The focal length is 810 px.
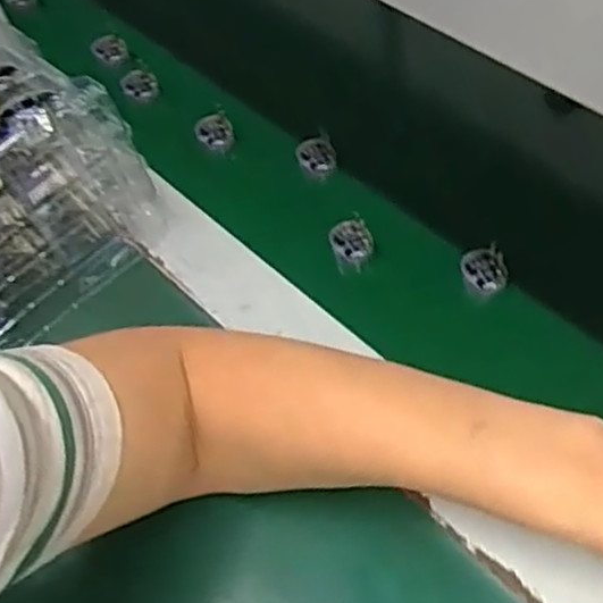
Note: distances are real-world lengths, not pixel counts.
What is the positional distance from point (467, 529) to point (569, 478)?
0.085 meters

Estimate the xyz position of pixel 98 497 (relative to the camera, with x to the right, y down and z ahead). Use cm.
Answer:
(-8.1, 7.8, 34.5)

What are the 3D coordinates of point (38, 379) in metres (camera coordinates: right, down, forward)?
(-0.104, 0.030, 0.341)

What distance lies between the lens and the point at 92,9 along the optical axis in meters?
0.726

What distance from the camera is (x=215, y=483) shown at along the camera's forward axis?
409mm

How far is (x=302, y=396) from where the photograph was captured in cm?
38.1

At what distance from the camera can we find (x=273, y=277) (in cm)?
51.2

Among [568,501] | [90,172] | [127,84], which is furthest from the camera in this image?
[127,84]

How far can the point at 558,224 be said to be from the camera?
30.35 inches

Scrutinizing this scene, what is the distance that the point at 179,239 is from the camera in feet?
1.765

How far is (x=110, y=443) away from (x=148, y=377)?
44 mm

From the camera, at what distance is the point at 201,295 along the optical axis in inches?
20.32

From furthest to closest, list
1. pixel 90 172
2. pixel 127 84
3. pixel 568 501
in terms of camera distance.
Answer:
pixel 127 84 > pixel 90 172 > pixel 568 501

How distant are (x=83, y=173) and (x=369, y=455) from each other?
0.828ft

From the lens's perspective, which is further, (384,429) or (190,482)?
(190,482)

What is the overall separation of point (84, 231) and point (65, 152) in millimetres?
53

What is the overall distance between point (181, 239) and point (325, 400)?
0.662 feet

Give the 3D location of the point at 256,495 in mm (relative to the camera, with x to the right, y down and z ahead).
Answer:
(-22, 97, 425)

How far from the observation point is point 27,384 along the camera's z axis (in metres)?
0.335

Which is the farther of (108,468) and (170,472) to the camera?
(170,472)

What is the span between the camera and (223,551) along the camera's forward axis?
42.0 cm

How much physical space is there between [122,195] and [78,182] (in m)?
0.026

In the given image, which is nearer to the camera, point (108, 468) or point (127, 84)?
point (108, 468)
